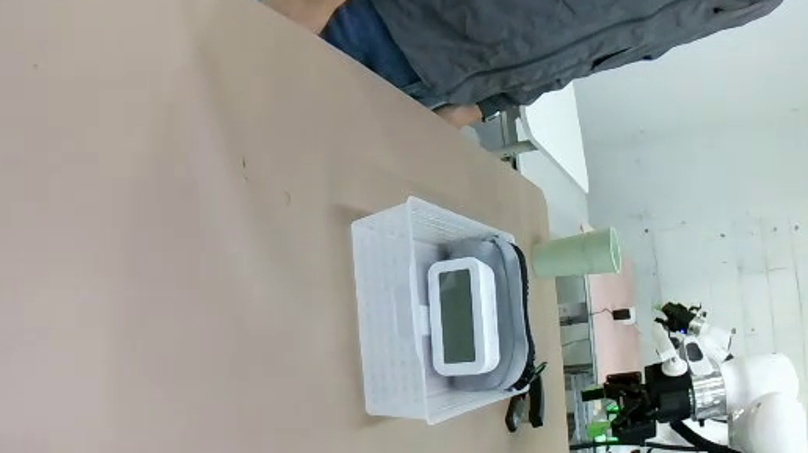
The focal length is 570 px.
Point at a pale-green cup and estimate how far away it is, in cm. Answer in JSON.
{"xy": [578, 254], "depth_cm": 101.7}
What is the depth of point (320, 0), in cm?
60.5
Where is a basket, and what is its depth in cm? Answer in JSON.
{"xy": [391, 320], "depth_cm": 53.0}
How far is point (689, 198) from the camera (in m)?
3.135
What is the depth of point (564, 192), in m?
1.656
